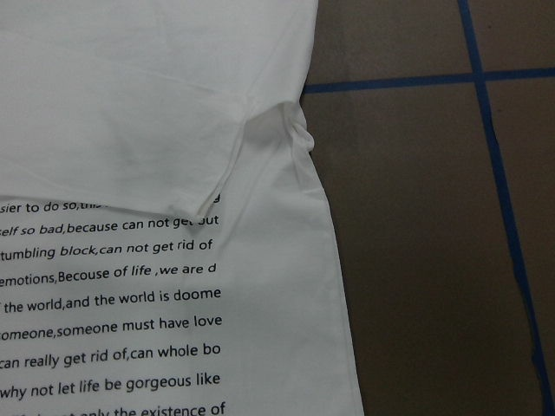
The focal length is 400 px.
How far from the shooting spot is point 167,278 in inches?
13.07

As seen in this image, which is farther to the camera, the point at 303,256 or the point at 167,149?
the point at 167,149

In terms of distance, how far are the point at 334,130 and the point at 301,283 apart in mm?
146

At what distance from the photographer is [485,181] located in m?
0.354

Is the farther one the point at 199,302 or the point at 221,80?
the point at 221,80

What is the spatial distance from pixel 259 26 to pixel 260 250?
0.754 feet

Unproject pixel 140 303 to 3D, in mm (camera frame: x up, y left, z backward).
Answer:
(-80, 114, -331)

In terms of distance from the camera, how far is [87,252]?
1.129 ft

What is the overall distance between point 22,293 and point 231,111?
24.1 cm

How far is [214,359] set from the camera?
1.047ft

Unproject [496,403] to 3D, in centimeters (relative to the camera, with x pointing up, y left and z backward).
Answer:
(-14.9, -16.5, -30.3)

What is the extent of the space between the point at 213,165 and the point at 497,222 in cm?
25.3

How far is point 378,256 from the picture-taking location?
33.9 cm

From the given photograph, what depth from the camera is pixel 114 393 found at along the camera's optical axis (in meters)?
0.314

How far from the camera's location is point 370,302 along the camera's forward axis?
328mm

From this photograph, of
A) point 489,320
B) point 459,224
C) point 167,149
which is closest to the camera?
point 489,320

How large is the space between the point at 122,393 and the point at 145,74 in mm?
292

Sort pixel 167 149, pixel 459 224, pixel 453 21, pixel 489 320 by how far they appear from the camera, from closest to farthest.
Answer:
pixel 489 320 → pixel 459 224 → pixel 167 149 → pixel 453 21

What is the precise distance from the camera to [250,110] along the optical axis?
366mm

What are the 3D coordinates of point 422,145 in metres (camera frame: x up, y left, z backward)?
(0.056, -0.132, -0.367)

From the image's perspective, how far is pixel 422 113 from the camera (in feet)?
1.234

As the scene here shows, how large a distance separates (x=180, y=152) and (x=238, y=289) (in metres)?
0.138

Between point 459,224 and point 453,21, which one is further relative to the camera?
point 453,21
